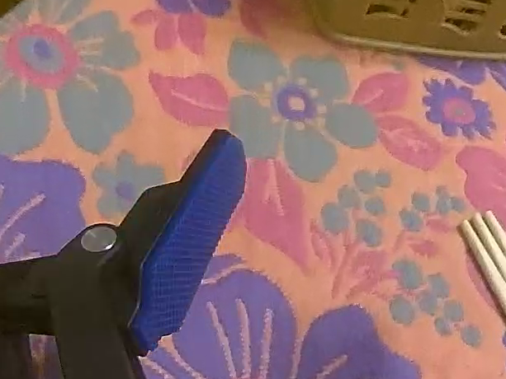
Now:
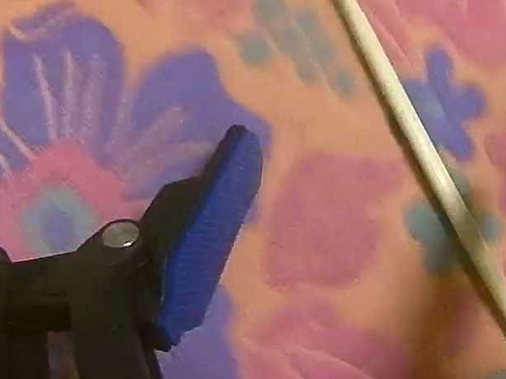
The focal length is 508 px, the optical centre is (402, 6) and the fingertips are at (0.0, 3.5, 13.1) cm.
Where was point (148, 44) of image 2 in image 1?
[314, 302]
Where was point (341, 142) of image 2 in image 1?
out of view
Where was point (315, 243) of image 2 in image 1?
out of view
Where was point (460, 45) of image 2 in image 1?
out of view
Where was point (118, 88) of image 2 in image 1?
[292, 339]
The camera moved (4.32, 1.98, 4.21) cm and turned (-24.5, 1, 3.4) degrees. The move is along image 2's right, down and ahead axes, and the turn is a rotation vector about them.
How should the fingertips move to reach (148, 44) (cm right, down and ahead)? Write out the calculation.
Same point in image 1: (314, 302)
Lens distortion: large, but it has little effect on this depth
With the camera's turn undone = (314, 302) rotated by (24.5, -1, -3.4) degrees = (327, 62)
Parallax in x = 327 - 148 = 179 px
Pixels from centre = 327 - 402 = -75 px
Depth = (focal length · move right - pixels from centre · move ahead) / parallax = (508 · 4.32 - (-75) · 4.21) / 179 = (2194.56 - (-315.75)) / 179 = 2510.31 / 179 = 14.0 cm
Right of the camera ≈ -7.7 cm
Down from the camera ≈ 1.2 cm
Offset = (right, down, depth) - fingertips = (-7.7, 1.2, 14.0) - (0.0, 3.5, 13.1) = (-7.7, -2.3, 0.9) cm
Between the fingers? no
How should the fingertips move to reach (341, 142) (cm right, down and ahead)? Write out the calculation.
Same point in image 1: out of view, so can't triangulate
Estimated depth ≈ 13.4 cm
Right of the camera = (x - centre x) · depth / focal length = (341 - 402) · 13.4 / 508 = -1.6 cm
Down from the camera = (y - centre y) · depth / focal length = (142 - 6) · 13.4 / 508 = 3.6 cm
Offset = (right, down, depth) - fingertips = (-1.6, 3.6, 13.4) - (0.0, 3.5, 13.1) = (-1.6, 0.1, 0.3) cm
Between the fingers? yes
